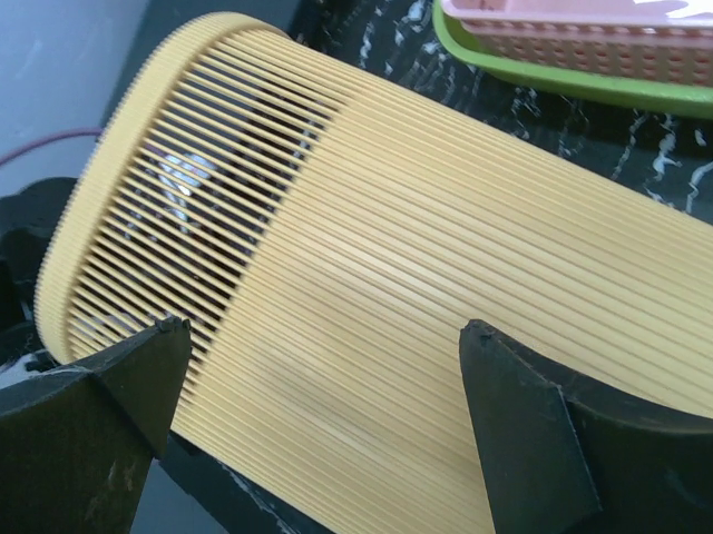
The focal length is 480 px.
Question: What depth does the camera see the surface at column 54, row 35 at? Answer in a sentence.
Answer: The camera's distance to the surface at column 54, row 35 comes out to 62.0 cm.

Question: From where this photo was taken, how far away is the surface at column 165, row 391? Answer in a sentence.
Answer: The distance from the camera to the surface at column 165, row 391 is 12.7 cm.

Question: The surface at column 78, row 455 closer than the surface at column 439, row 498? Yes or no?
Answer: yes

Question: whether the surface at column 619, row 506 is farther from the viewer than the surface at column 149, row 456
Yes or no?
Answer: no

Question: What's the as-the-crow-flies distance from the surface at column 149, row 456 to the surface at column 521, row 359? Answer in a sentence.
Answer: The Euclidean distance from the surface at column 149, row 456 to the surface at column 521, row 359 measures 9.3 cm.

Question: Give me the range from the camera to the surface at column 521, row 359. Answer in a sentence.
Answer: The range from the camera to the surface at column 521, row 359 is 10.5 cm.

